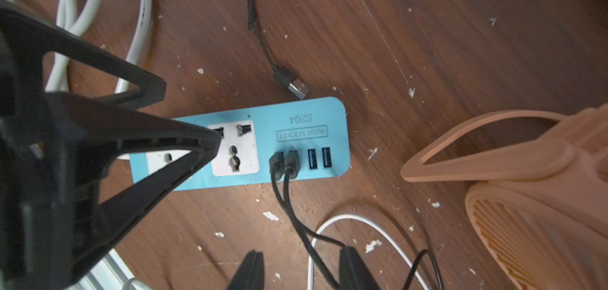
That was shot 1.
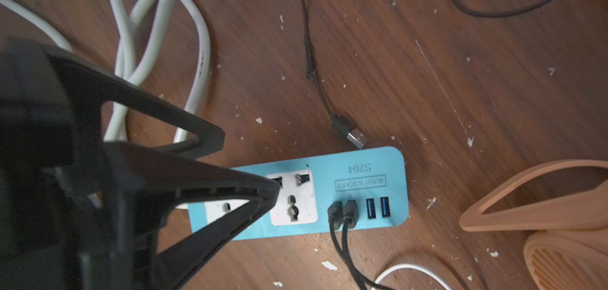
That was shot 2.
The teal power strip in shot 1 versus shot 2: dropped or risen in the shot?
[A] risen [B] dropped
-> A
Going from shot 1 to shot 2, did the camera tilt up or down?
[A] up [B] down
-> A
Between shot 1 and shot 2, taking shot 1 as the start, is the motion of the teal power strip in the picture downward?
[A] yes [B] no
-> A
